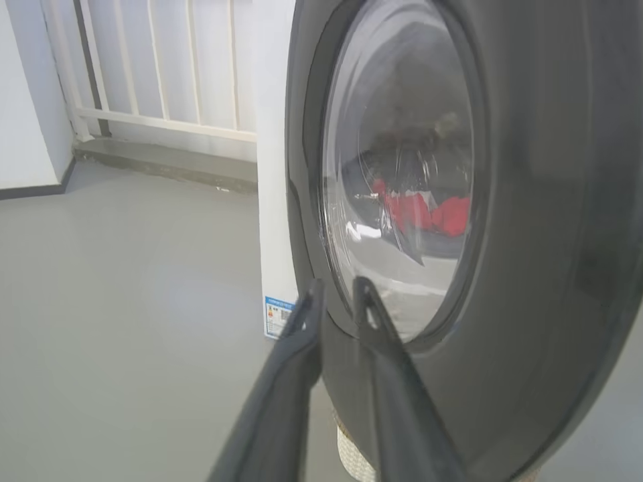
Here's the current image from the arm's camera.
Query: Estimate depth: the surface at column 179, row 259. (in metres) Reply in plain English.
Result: Estimated at 1.04 m.
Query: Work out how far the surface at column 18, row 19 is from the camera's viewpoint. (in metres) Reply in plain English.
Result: Its depth is about 1.21 m.
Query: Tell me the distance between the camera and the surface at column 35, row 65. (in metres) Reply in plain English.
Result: Depth: 1.33 m.
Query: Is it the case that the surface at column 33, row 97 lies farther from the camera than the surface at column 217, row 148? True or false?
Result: false
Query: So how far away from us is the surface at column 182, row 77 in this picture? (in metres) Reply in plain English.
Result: Somewhere near 1.52 m.
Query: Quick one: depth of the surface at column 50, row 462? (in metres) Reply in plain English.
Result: Looks like 0.50 m.
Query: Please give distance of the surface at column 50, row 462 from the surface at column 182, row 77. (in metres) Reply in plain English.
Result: Roughly 1.50 m.
